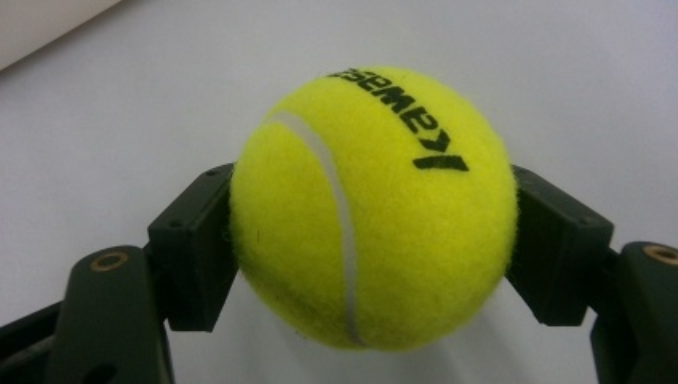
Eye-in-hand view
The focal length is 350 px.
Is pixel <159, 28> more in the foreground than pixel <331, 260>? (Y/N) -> N
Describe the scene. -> A bright yellow-green tennis ball with a pale seam and black lettering sits between two dark gripper fingers. The background is a plain, pale grey-white surface, with a beige edge in the top left corner.
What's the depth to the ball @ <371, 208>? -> 6.4 centimetres
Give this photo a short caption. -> Tennis ball between gripper fingers
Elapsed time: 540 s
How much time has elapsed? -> 540 s
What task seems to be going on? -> Gripping a tennis ball
